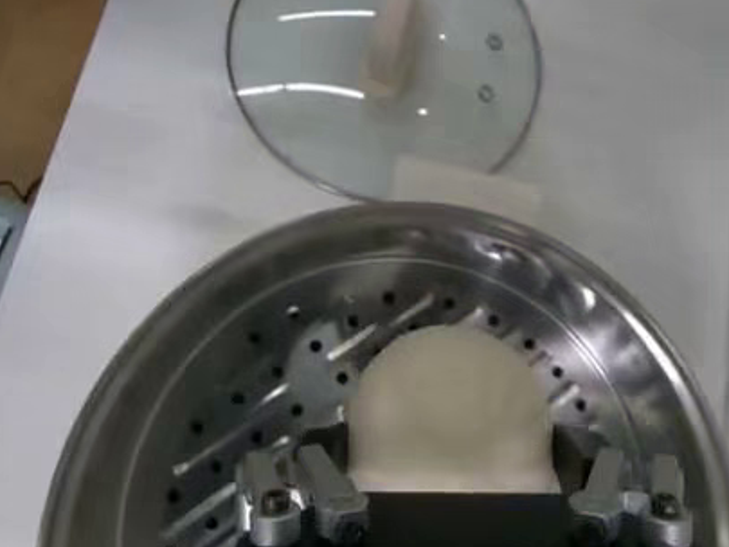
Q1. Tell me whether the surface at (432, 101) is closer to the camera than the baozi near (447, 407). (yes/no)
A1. No

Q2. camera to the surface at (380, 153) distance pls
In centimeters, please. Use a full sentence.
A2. The camera sees the surface at (380, 153) at a depth of 52 cm.

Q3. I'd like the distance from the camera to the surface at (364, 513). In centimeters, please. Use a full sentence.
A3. The distance between the lens and the surface at (364, 513) is 15 cm.

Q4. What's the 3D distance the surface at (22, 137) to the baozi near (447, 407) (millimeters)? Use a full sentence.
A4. Going straight from the surface at (22, 137) to the baozi near (447, 407) covers 1419 mm.

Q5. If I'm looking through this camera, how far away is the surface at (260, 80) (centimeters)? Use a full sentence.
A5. From the viewpoint of this photo, the surface at (260, 80) is 53 cm away.

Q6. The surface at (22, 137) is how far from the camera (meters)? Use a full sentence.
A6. In this image, the depth of the surface at (22, 137) is roughly 1.36 m.

